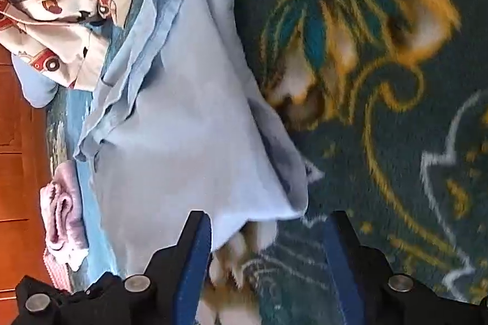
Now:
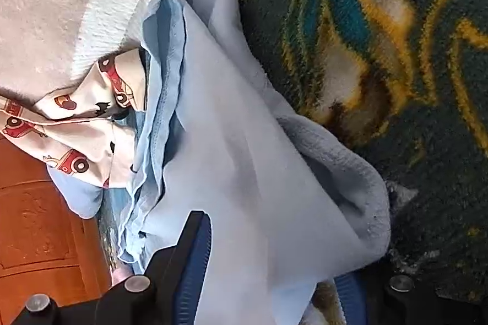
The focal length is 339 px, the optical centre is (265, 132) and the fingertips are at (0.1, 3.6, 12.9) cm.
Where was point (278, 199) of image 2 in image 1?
[231, 150]
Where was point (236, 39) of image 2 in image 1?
[227, 15]
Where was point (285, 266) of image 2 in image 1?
[227, 201]
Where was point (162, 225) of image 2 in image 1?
[126, 138]
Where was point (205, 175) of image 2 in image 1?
[174, 111]
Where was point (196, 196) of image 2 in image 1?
[162, 124]
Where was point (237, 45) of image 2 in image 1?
[226, 20]
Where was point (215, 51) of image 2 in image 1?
[206, 20]
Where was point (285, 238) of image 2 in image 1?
[232, 181]
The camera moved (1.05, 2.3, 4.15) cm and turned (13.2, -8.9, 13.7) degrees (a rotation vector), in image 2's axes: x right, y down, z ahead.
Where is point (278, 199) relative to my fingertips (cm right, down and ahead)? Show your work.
Same point in image 1: (231, 150)
Lens distortion: small
With the camera's turn undone = (231, 150) rotated by (-13.2, 8.9, -13.7) degrees = (298, 232)
Disparity in y = 232 - 199 = 33 px
Pixels from centre = 232 - 132 = 100 px
Depth = (focal length * move down - pixels from centre * move ahead) / disparity = (339 * 2.3 - 100 * 4.15) / 33 = (779.7 - 415) / 33 = 364.7 / 33 = 11.1 cm
Right of the camera = (x - centre x) * depth / focal length = (278 - 265) * 11.1 / 339 = 0.4 cm
Down from the camera = (y - centre y) * depth / focal length = (199 - 132) * 11.1 / 339 = 2.2 cm
From the fingertips = (right, down, depth) - fingertips = (0.4, 2.2, 11.1) - (0.1, 3.6, 12.9) = (0.3, -1.4, -1.8) cm
Would closing now pinch that exact spot? no
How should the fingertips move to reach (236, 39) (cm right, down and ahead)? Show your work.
Same point in image 1: (227, 15)
Lens distortion: small
With the camera's turn undone = (227, 15) rotated by (-13.2, 8.9, -13.7) degrees = (264, 103)
Disparity in y = 103 - 39 = 64 px
Pixels from centre = 103 - 132 = -29 px
Depth = (focal length * move down - pixels from centre * move ahead) / disparity = (339 * 2.3 - (-29) * 4.15) / 64 = (779.7 - (-120.35)) / 64 = 900.05 / 64 = 14.1 cm
Right of the camera = (x - centre x) * depth / focal length = (236 - 265) * 14.1 / 339 = -1.2 cm
Down from the camera = (y - centre y) * depth / focal length = (39 - 132) * 14.1 / 339 = -3.9 cm
From the fingertips = (right, down, depth) - fingertips = (-1.2, -3.9, 14.1) - (0.1, 3.6, 12.9) = (-1.3, -7.5, 1.2) cm
Would closing now pinch that exact spot? no
